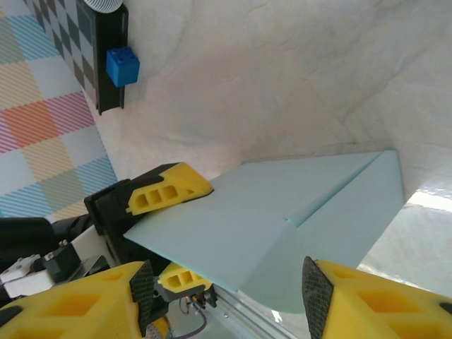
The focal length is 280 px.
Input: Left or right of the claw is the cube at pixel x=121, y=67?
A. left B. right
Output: A. left
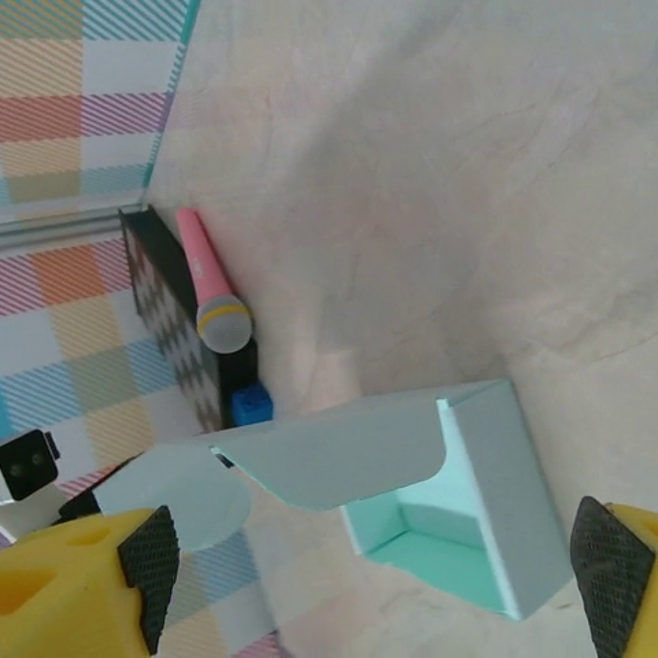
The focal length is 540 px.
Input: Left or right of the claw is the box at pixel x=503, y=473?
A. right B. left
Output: A. right
